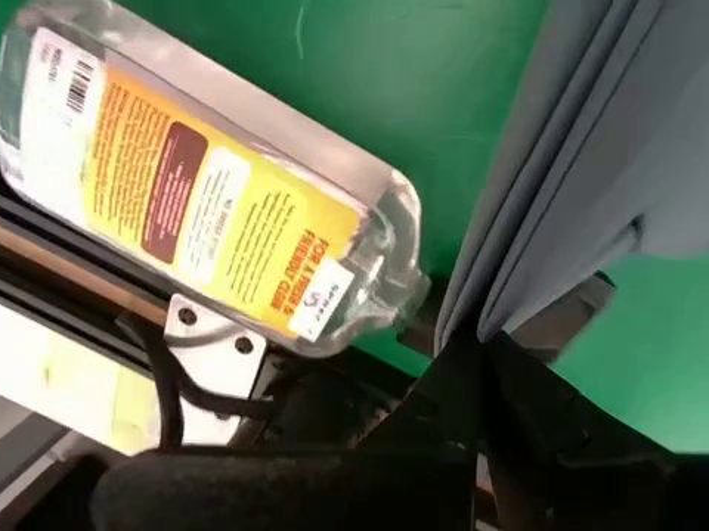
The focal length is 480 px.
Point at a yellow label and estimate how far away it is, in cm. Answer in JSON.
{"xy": [219, 219], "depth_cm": 16.5}
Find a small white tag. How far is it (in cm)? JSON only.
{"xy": [331, 280], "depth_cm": 16.9}
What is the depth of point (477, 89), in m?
0.176
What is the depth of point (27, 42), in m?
0.151
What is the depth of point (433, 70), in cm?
17.5
